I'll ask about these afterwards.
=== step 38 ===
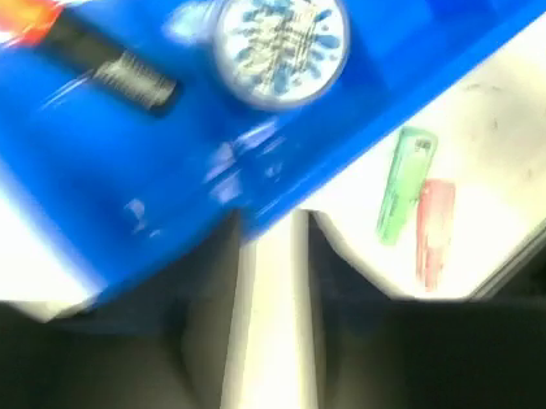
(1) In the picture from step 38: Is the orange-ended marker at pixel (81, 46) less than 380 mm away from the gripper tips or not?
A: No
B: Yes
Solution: B
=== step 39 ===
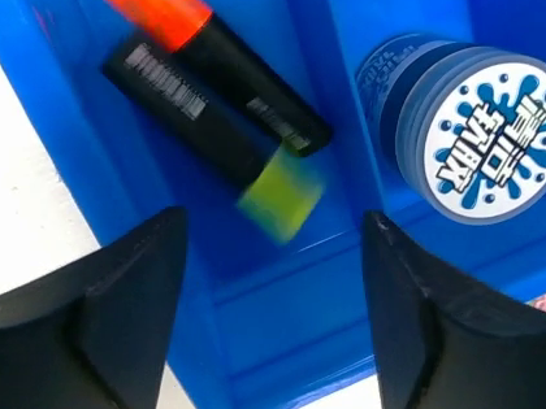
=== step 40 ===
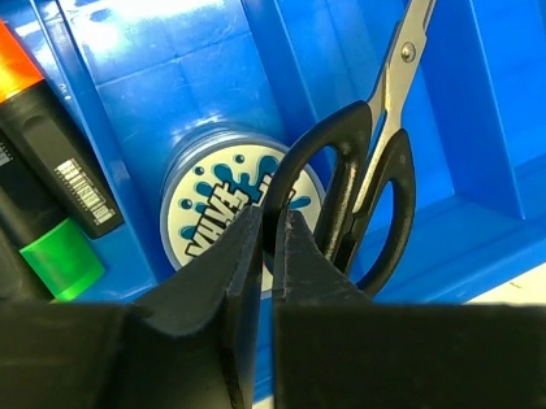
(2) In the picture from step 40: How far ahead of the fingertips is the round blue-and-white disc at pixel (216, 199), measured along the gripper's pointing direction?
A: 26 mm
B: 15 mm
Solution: A
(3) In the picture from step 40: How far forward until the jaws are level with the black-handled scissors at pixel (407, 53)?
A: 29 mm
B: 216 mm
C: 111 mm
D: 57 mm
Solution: D
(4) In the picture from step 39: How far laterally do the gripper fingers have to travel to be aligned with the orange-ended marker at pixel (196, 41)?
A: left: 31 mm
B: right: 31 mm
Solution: A
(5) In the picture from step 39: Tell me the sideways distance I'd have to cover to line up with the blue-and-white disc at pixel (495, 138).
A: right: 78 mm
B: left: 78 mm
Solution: A
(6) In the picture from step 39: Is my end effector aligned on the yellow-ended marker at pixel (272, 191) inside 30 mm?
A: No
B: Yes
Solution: A
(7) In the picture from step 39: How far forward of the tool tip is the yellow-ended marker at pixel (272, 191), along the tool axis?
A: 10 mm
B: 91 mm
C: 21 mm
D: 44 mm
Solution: D
